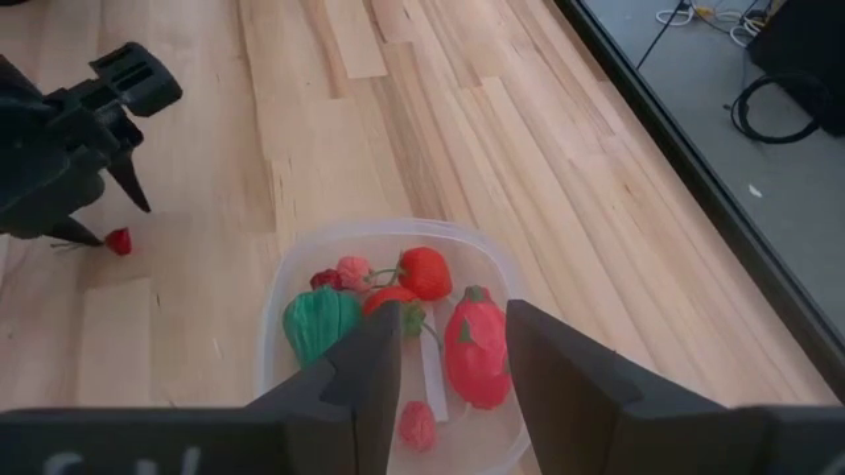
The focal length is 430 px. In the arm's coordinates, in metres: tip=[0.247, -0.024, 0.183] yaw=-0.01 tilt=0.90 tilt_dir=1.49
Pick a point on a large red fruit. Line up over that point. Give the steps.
Large red fruit: at (477, 347)
Where the gripper would land: (412, 419)
Error right in the image: about 0.037 m
Error up in the image: about 0.037 m
Image right, in the arm's axes = (cos(yaw), sin(yaw)) = (cos(-0.01), sin(-0.01)) = (1.000, -0.010)
Image up, in the arm's axes = (-sin(yaw), cos(yaw)) = (0.010, 1.000)
Move = error right * image right + error up * image up = 0.037 * (1.000, -0.010) + 0.037 * (0.010, 1.000) = (0.037, 0.037) m
New position = tip + move = (0.247, -0.024) + (0.037, 0.037) = (0.284, 0.013) m
Length of the move = sqrt(0.037^2 + 0.037^2) = 0.052 m
Already lined up (within 0.02 m)? 0.052 >= 0.02, so no
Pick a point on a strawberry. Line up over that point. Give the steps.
Strawberry: at (119, 239)
Where the gripper would land: (412, 419)
Error right in the image: about -0.219 m
Error up in the image: about 0.122 m
Image right, in the arm's axes = (cos(yaw), sin(yaw)) = (cos(-0.01), sin(-0.01)) = (1.000, -0.010)
Image up, in the arm's axes = (-sin(yaw), cos(yaw)) = (0.010, 1.000)
Move = error right * image right + error up * image up = -0.219 * (1.000, -0.010) + 0.122 * (0.010, 1.000) = (-0.218, 0.124) m
New position = tip + move = (0.247, -0.024) + (-0.218, 0.124) = (0.029, 0.100) m
Length of the move = sqrt((-0.218)^2 + 0.124^2) = 0.251 m
Already lined up (within 0.02 m)? 0.251 >= 0.02, so no
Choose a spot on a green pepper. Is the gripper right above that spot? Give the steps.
Green pepper: at (321, 317)
Where the gripper would land: (412, 419)
Error right in the image: about -0.060 m
Error up in the image: about 0.055 m
Image right, in the arm's axes = (cos(yaw), sin(yaw)) = (cos(-0.01), sin(-0.01)) = (1.000, -0.010)
Image up, in the arm's axes = (-sin(yaw), cos(yaw)) = (0.010, 1.000)
Move = error right * image right + error up * image up = -0.060 * (1.000, -0.010) + 0.055 * (0.010, 1.000) = (-0.059, 0.056) m
New position = tip + move = (0.247, -0.024) + (-0.059, 0.056) = (0.188, 0.032) m
Length of the move = sqrt((-0.059)^2 + 0.056^2) = 0.081 m
Lined up (within 0.02 m)? 0.081 >= 0.02, so no
